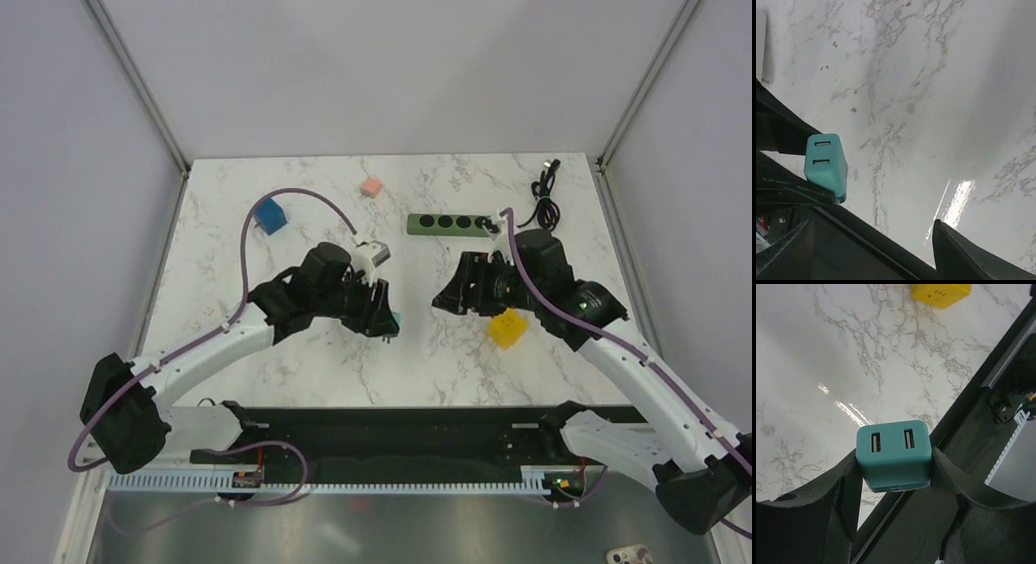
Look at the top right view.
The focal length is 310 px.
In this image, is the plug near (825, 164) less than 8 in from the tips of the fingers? Yes
